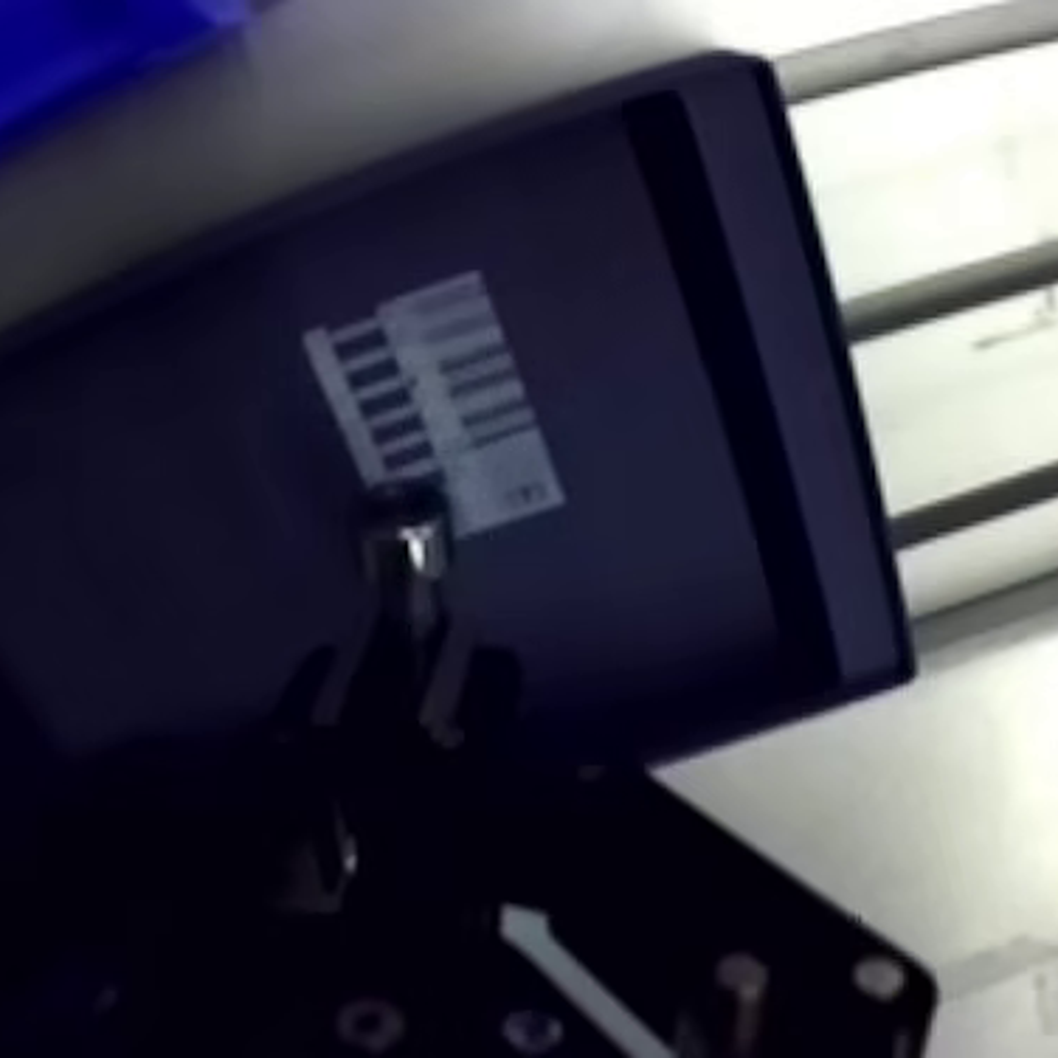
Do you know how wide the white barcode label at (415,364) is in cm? 3.6 cm
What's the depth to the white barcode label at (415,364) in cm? 19.7 cm
